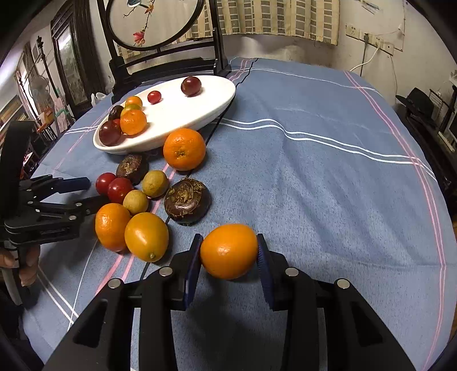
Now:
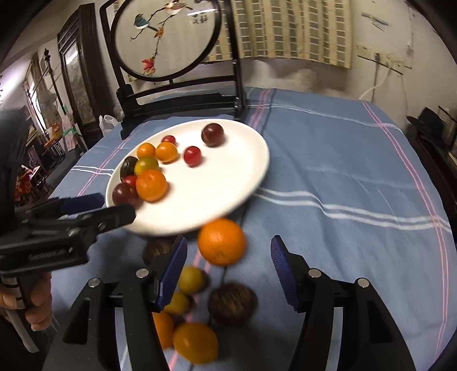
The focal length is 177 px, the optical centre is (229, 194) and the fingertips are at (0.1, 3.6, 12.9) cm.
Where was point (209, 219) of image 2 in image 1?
[175, 129]
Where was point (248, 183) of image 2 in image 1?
[214, 108]
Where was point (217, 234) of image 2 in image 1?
[180, 136]
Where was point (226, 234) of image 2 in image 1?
[188, 136]
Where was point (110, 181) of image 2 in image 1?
[98, 127]
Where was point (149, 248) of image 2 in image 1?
[124, 163]
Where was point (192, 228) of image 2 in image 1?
[162, 141]
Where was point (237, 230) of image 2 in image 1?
[199, 136]
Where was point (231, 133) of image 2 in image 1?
[207, 84]
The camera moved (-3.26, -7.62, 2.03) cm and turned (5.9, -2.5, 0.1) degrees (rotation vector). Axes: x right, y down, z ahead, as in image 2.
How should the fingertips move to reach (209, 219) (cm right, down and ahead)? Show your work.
Match in image 1: (175, 129)
Lens distortion: too large to triangulate
Depth by eye ≈ 16.4 cm
Right of the camera = (x − centre x) × depth / focal length = (209 − 229) × 16.4 / 177 = -1.9 cm
Down from the camera = (y − centre y) × depth / focal length = (219 − 194) × 16.4 / 177 = 2.3 cm
From the fingertips = (right, down, depth) − fingertips = (-1.9, 2.3, 16.4) − (0.1, 3.6, 12.9) = (-2.0, -1.3, 3.5) cm
Would the fingertips close on that exact spot? no
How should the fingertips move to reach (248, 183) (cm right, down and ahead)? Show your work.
Match in image 1: (214, 108)
Lens distortion: too large to triangulate
Depth by eye ≈ 21.5 cm
Right of the camera = (x − centre x) × depth / focal length = (248 − 229) × 21.5 / 177 = 2.3 cm
Down from the camera = (y − centre y) × depth / focal length = (183 − 194) × 21.5 / 177 = -1.3 cm
From the fingertips = (right, down, depth) − fingertips = (2.3, -1.3, 21.5) − (0.1, 3.6, 12.9) = (2.2, -4.9, 8.6) cm
Would the fingertips close on that exact spot? no
